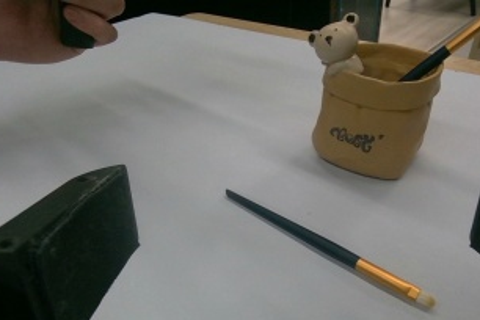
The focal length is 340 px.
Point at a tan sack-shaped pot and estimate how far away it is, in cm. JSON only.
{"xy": [369, 129], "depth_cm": 22.9}
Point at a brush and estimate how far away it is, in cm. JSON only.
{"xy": [392, 283], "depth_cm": 18.1}
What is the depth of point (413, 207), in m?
0.230
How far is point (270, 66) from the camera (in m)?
0.439
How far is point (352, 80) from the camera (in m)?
0.218
